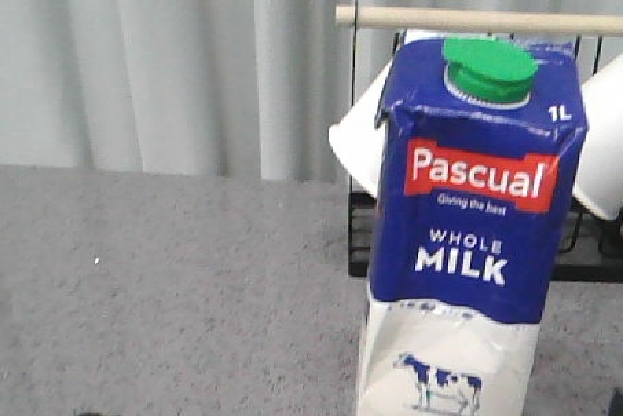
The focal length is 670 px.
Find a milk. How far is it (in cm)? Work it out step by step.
Location: (477, 171)
Edge pixels: (370, 268), (547, 283)
Size in pixels = √((547 - 370)² + (283 - 268)²) = 178 px
Physical size ≈ 6.9 cm
Depth = focal length × physical size / size in pixels = 670 × 6.9 / 178 = 26.0 cm
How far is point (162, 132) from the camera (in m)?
0.66
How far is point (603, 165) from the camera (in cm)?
45.0
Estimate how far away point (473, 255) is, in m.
0.26
